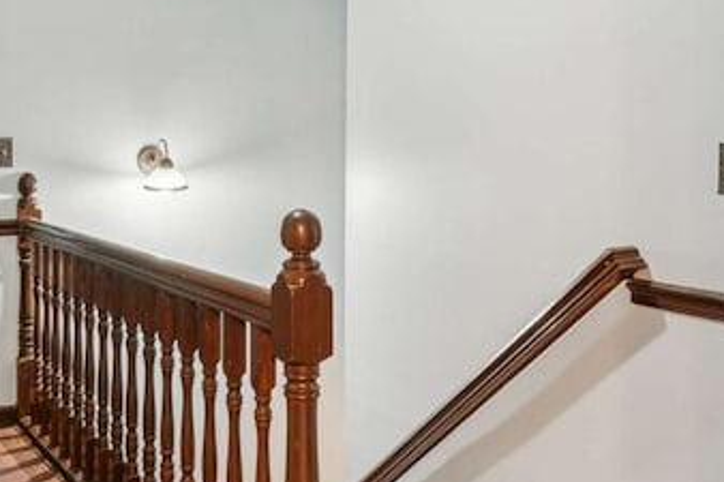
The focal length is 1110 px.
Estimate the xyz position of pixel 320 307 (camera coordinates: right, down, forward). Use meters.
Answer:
(-0.08, 0.12, 2.03)

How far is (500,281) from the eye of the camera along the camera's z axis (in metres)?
3.09

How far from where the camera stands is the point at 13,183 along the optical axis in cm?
441

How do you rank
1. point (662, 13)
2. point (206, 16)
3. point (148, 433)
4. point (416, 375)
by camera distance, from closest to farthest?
point (662, 13) → point (148, 433) → point (416, 375) → point (206, 16)

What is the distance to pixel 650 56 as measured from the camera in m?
2.52

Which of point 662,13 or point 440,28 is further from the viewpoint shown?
point 440,28

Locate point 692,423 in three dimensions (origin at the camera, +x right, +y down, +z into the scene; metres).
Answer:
(0.72, 0.39, 2.40)

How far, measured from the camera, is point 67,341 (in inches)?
149

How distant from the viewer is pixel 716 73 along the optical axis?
7.67 feet

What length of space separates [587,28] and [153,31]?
2502 mm

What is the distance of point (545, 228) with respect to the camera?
2882 millimetres

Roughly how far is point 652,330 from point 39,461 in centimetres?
229

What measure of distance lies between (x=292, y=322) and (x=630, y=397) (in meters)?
0.96

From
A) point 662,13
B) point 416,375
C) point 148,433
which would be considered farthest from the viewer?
point 416,375

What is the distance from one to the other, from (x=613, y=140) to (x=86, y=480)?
6.28 ft

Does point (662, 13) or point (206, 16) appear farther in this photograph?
point (206, 16)

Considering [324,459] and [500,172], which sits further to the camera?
[324,459]

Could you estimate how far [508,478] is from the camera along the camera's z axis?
302cm

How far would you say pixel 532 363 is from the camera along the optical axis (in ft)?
9.32

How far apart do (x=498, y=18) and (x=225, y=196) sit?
220 cm

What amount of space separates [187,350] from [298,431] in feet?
1.91

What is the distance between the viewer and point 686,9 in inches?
94.9

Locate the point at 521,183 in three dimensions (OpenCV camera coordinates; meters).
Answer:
(0.42, -0.15, 2.97)
